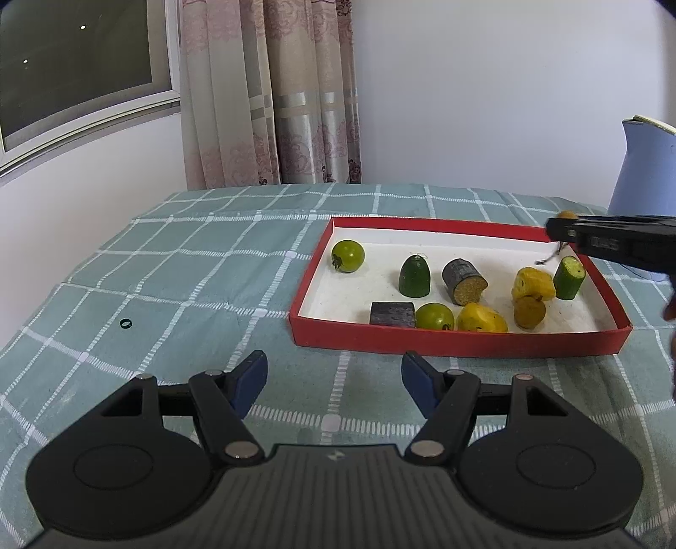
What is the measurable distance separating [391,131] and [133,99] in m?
0.947

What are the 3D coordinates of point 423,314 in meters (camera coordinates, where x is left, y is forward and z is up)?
(-0.068, 0.236, -0.026)

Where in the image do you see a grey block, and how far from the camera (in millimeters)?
(392, 313), 237 millimeters

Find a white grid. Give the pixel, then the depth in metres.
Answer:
(227,253), 0.401 metres

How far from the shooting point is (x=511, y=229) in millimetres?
353

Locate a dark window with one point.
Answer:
(76,55)

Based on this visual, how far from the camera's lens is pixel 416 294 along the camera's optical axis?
297 millimetres

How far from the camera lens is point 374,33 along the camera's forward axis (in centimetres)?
93.7

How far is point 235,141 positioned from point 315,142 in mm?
242

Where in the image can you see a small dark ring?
[125,323]

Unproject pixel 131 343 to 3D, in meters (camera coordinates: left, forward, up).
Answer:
(0.207, 0.268, -0.063)

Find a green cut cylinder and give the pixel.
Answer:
[571,278]

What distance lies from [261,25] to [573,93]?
1076 mm

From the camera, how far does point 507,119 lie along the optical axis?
93.2cm

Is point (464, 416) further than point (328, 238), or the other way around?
point (328, 238)

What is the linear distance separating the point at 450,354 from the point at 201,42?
87.4cm

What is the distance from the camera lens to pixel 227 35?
58.3 centimetres

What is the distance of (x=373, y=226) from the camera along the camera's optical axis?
0.386 metres

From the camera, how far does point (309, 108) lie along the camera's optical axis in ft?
2.659

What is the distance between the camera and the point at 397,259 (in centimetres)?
35.8

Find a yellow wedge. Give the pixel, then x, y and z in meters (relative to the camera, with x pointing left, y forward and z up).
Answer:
[481,319], at (-0.115, 0.228, -0.030)

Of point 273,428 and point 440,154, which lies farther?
point 440,154

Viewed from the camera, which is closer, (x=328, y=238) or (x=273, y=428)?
(x=273, y=428)
